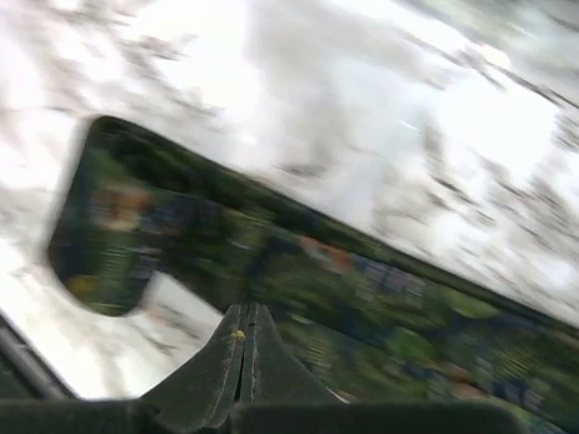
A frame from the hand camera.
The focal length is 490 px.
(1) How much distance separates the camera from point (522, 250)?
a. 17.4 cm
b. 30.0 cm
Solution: a
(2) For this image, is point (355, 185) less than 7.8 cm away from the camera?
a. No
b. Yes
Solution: a
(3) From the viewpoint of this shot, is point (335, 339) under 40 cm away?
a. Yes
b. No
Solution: a
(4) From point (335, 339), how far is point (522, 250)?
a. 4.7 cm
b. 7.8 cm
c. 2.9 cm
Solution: b
